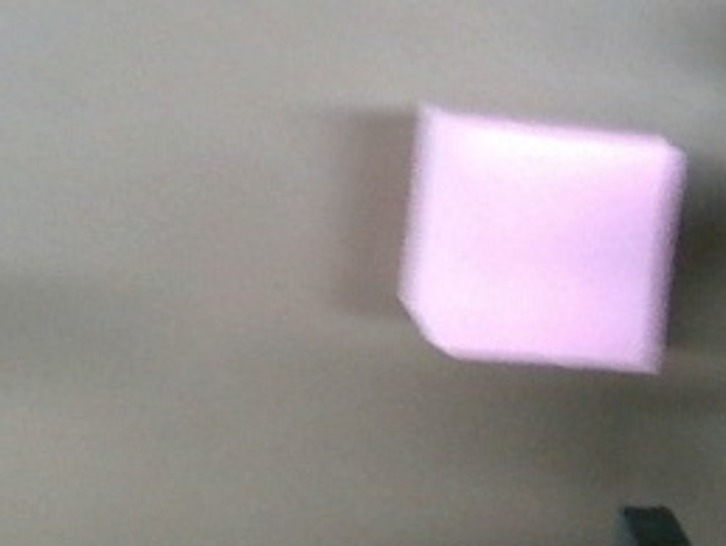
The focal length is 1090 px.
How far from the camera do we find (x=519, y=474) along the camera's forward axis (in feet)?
1.21

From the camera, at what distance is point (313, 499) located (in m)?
0.36

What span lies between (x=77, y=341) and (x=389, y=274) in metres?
0.10

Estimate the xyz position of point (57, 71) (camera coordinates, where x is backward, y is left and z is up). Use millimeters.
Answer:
(-327, 93, 61)

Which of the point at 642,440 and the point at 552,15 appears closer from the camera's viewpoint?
the point at 552,15

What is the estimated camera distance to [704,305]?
364 mm

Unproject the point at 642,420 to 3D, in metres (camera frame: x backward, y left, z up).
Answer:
(-0.370, -0.093, -0.048)

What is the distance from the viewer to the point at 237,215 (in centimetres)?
34.2

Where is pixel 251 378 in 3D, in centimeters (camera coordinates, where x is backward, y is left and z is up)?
(-35.3, 3.5, -3.3)

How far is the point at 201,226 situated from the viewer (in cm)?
34.1

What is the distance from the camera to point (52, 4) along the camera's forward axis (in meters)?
0.32

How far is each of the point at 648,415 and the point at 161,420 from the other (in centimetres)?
16.0

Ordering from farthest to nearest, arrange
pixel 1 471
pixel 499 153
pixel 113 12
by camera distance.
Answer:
pixel 1 471
pixel 113 12
pixel 499 153

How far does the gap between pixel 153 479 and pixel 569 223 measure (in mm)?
160

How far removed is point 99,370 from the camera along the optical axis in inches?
13.67

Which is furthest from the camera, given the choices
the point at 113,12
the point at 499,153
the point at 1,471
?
the point at 1,471

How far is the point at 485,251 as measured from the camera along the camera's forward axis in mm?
286

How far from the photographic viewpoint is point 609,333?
294 millimetres

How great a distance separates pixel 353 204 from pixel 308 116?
31 mm

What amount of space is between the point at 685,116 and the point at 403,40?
0.313 ft

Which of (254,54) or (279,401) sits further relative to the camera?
(279,401)

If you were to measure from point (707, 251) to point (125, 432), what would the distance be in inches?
7.76
